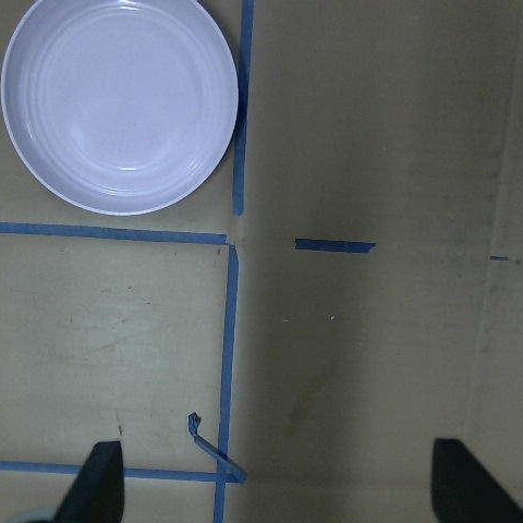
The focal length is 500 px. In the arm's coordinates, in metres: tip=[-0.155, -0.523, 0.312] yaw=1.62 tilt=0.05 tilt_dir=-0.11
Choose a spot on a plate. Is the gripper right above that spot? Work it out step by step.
Plate: pixel (121, 92)
Going straight down, the gripper lands at: (257, 272)
Error right in the picture ≈ -0.119 m
Error up in the picture ≈ 0.163 m
Picture right, in the arm's axes = (cos(yaw), sin(yaw)) = (cos(1.62), sin(1.62)) = (-0.049, 0.999)
Picture up, in the arm's axes = (-sin(yaw), cos(yaw)) = (-0.999, -0.049)
Move = error right × picture right + error up × picture up = -0.119 × (-0.049, 0.999) + 0.163 × (-0.999, -0.049) = (-0.157, -0.127) m
New position = tip + move = (-0.155, -0.523) + (-0.157, -0.127) = (-0.312, -0.650) m
Length of the move = √((-0.157)² + (-0.127)²) = 0.202 m
Lined up (within 0.02 m)? 0.202 ≥ 0.02, so no
